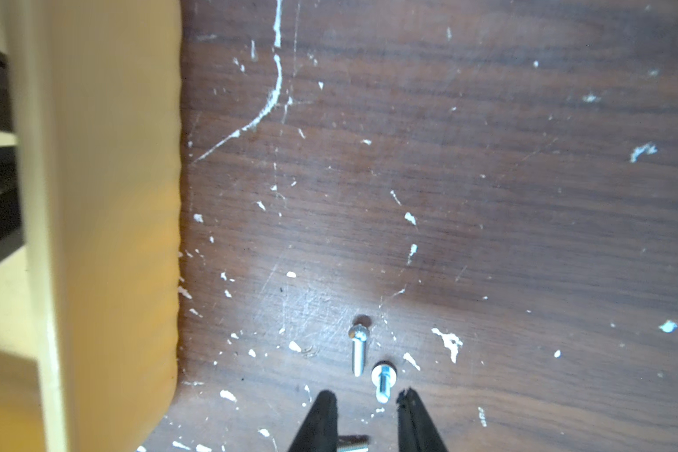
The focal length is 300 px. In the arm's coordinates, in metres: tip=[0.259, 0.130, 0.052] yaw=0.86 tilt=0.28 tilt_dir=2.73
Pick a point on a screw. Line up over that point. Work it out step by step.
Screw: pixel (384, 376)
Going straight down, the gripper lands at: (371, 338)
Gap right in the picture ≈ 0.007 m
Gap up in the picture ≈ -0.017 m
Picture right, in the arm's axes = (cos(yaw), sin(yaw)) = (cos(0.86), sin(0.86)) = (0.652, 0.758)
Picture up, in the arm's axes = (-sin(yaw), cos(yaw)) = (-0.758, 0.652)
Move = gap right · picture right + gap up · picture up = 0.007 · (0.652, 0.758) + (-0.017) · (-0.758, 0.652) = (0.017, -0.006) m
Target = tip + move = (0.259, 0.130) + (0.017, -0.006) = (0.276, 0.124) m
Distance to move = √(0.017² + (-0.006)²) = 0.018 m
Lined up before moving (within 0.02 m)? 0.018 < 0.02, so yes
